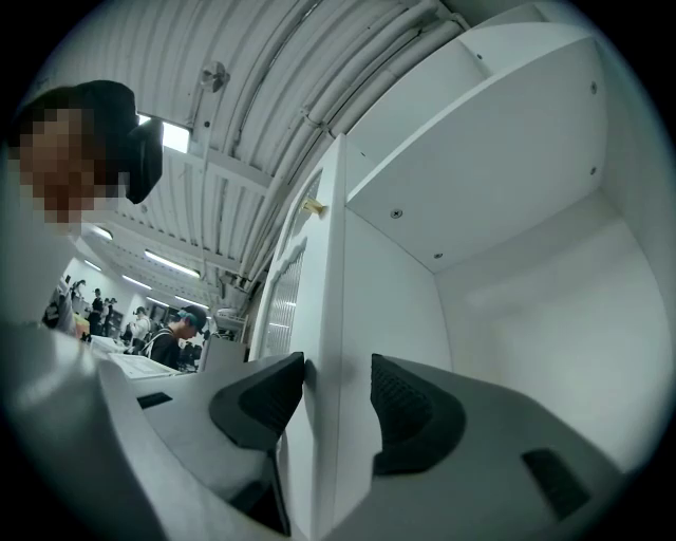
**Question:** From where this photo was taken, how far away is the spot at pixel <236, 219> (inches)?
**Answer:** Roughly 73.4 inches.

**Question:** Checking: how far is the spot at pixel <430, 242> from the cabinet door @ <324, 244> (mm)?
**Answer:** ~173 millimetres

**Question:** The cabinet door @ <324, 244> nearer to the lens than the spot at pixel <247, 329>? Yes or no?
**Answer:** yes

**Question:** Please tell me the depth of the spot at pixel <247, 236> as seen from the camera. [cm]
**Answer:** Roughly 214.7 centimetres.

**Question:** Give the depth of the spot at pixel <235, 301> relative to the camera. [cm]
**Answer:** That's 356.3 centimetres.

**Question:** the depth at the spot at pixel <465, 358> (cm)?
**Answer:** Around 20.0 centimetres.

